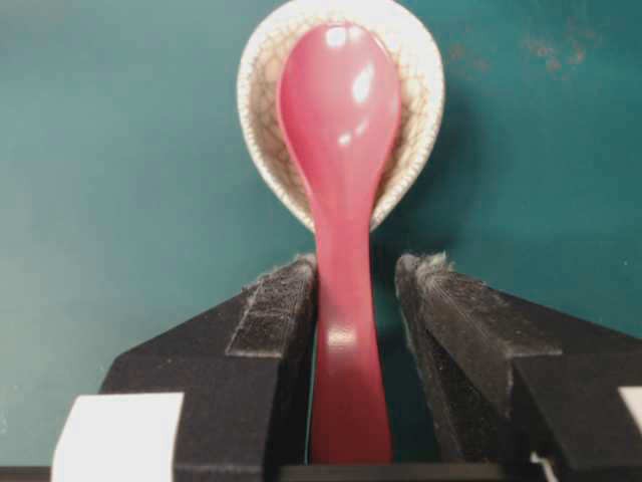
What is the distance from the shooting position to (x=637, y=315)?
7.43 inches

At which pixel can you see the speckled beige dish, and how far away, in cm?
(413, 89), 20.2 cm

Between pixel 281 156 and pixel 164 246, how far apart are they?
1.81 inches

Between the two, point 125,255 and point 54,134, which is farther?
point 54,134

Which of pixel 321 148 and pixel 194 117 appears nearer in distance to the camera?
pixel 321 148

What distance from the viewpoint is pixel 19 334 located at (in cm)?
18.9

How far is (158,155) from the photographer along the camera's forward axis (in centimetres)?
21.8

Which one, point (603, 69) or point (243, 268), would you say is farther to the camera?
point (603, 69)

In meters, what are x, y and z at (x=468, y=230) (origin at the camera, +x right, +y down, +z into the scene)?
(0.047, -0.006, 0.203)

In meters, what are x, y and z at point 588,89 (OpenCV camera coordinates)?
(0.094, -0.056, 0.227)

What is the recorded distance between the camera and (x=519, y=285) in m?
0.194

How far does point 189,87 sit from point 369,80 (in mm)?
70

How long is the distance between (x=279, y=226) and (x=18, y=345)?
8.4 cm

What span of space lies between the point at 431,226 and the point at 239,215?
0.199ft

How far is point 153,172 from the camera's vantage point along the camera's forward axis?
0.706 ft

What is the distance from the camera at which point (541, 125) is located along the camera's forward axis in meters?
0.221

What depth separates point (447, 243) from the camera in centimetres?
20.0

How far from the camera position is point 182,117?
22.5 centimetres
